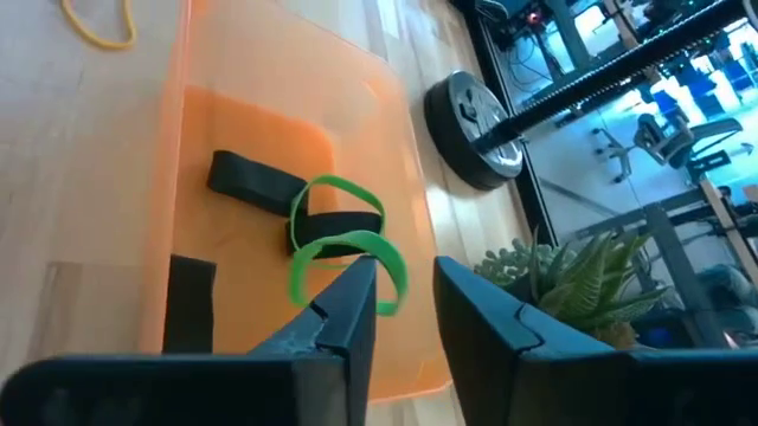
Question: Is a left pan the correct fix for the potted plant seen at <570, 283> being off-centre?
Answer: No

Question: To hold on to the potted plant seen at <570, 283> with a single half-width crop, which side should I cut away, right or left?
Answer: Left

